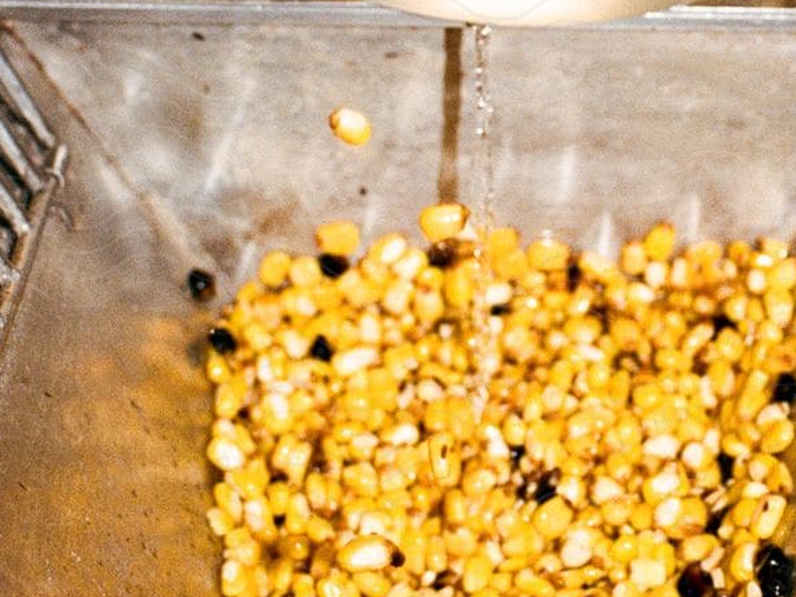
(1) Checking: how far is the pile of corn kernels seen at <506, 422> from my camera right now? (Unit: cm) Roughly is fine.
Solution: Approximately 66 centimetres.
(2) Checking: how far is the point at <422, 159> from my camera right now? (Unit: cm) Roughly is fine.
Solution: Approximately 69 centimetres.
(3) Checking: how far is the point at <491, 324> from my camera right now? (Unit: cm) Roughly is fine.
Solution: Approximately 68 centimetres.
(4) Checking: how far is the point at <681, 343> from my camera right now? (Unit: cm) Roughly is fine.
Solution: Approximately 68 centimetres.
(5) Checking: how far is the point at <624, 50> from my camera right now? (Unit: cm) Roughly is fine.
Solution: Approximately 66 centimetres.
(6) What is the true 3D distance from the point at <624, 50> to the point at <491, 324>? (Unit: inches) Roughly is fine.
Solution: Approximately 4 inches.
